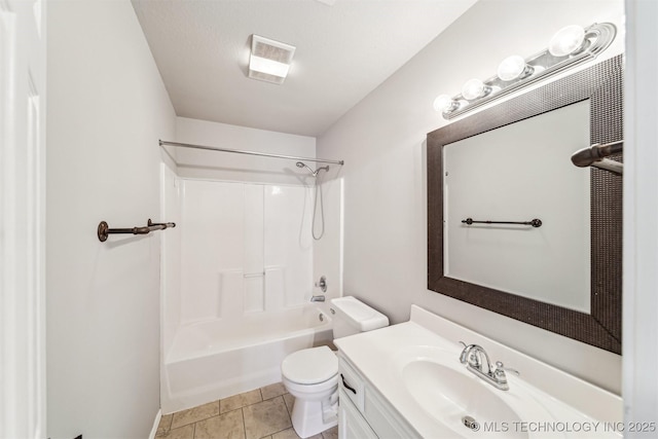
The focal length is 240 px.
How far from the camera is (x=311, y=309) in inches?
111

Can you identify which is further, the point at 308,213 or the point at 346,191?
the point at 308,213

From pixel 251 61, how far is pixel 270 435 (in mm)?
2486

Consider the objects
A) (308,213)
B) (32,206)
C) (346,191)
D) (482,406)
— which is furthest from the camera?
(308,213)

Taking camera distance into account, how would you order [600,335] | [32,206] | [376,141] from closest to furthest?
[32,206], [600,335], [376,141]

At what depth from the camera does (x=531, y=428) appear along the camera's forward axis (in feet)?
2.41

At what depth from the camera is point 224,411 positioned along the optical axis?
1792 millimetres

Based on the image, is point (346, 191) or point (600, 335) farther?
point (346, 191)

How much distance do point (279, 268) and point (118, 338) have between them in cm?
180

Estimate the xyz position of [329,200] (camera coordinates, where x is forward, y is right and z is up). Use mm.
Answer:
(2570, 6, 201)

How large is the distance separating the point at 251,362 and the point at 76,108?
2.00m

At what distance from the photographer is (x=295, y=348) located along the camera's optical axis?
6.98 feet

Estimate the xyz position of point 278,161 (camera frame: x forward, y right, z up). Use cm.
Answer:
(282, -61, 69)

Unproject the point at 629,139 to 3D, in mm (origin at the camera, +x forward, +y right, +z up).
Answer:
(301, 383, 102)

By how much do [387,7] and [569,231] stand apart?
1263 mm

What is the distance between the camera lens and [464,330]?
1145 mm

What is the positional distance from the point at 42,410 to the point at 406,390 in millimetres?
974

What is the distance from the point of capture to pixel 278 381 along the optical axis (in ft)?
6.90

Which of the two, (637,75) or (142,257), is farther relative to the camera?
(142,257)

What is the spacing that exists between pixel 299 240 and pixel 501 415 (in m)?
2.37

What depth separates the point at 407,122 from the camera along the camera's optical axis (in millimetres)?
1532

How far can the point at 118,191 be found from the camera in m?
1.04

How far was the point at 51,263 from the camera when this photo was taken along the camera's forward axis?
631 millimetres
